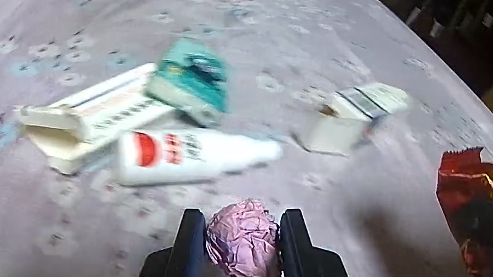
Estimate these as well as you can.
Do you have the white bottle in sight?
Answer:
Yes
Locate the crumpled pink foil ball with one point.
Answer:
(244, 245)
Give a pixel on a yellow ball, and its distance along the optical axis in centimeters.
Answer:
The camera can't see the yellow ball from here.
